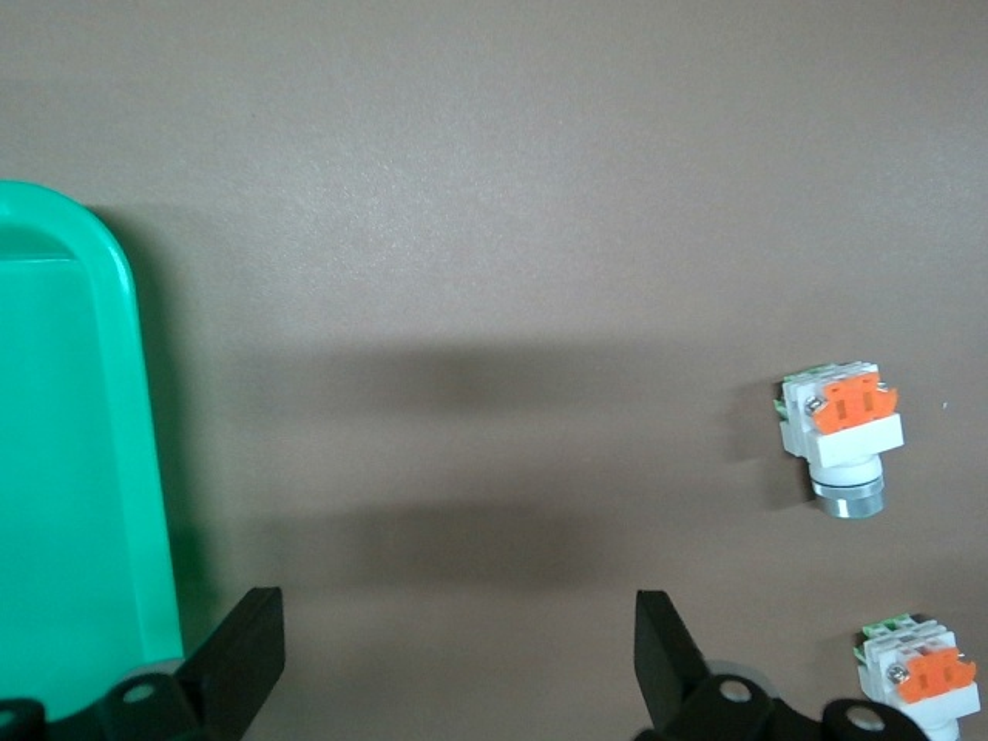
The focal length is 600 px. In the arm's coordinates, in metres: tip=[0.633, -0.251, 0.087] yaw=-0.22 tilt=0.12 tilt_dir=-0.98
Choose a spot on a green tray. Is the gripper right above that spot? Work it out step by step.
Green tray: pixel (87, 585)
Going straight down, the gripper lands at: (455, 485)
Error right in the image ≈ -0.152 m
Error up in the image ≈ -0.034 m
Image right, in the arm's axes = (cos(yaw), sin(yaw)) = (cos(-0.22), sin(-0.22)) = (0.976, -0.218)
Image up, in the arm's axes = (-sin(yaw), cos(yaw)) = (0.218, 0.976)
Move = error right × image right + error up × image up = -0.152 × (0.976, -0.218) + (-0.034) × (0.218, 0.976) = (-0.156, 0.000) m
New position = tip + move = (0.633, -0.251) + (-0.156, 0.000) = (0.477, -0.251) m
Length of the move = √((-0.156)² + 0.000²) = 0.156 m
Lined up (within 0.02 m)? 0.156 ≥ 0.02, so no
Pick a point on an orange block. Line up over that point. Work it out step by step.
Orange block: pixel (856, 400)
Going straight down, the gripper lands at: (455, 485)
Error right in the image ≈ 0.163 m
Error up in the image ≈ 0.035 m
Image right, in the arm's axes = (cos(yaw), sin(yaw)) = (cos(-0.22), sin(-0.22)) = (0.976, -0.218)
Image up, in the arm's axes = (-sin(yaw), cos(yaw)) = (0.218, 0.976)
Move = error right × image right + error up × image up = 0.163 × (0.976, -0.218) + 0.035 × (0.218, 0.976) = (0.167, -0.001) m
New position = tip + move = (0.633, -0.251) + (0.167, -0.001) = (0.800, -0.252) m
Length of the move = √(0.167² + (-0.001)²) = 0.167 m
Lined up before moving (within 0.02 m)? 0.167 ≥ 0.02, so no
